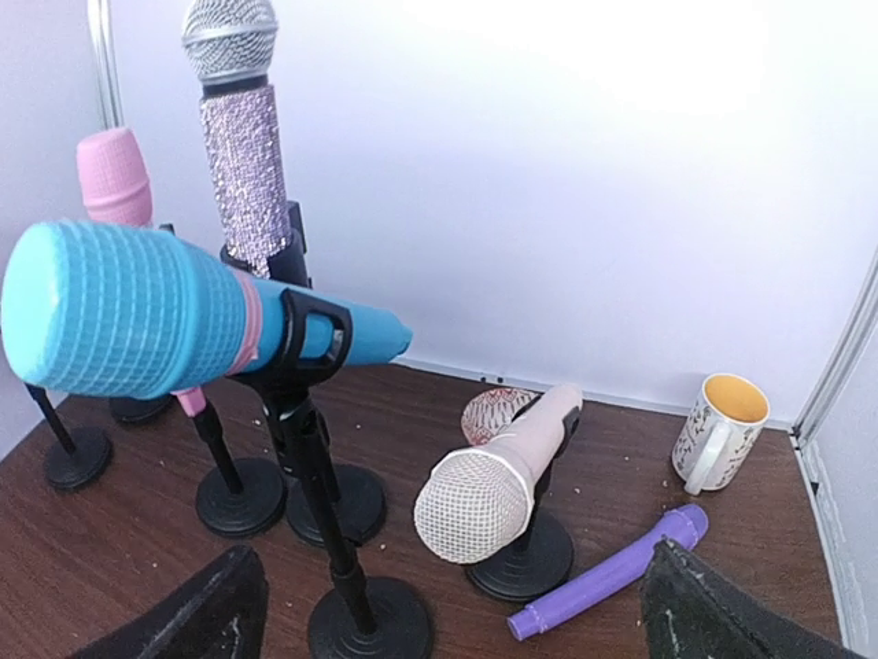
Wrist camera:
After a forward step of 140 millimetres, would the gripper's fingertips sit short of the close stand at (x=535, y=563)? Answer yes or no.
Yes.

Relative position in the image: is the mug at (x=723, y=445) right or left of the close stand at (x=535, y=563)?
Right.

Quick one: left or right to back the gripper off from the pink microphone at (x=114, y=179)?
Right.

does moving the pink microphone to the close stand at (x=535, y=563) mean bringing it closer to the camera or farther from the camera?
Farther.

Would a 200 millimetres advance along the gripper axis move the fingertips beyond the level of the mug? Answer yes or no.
No.

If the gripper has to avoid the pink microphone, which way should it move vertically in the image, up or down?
Down.

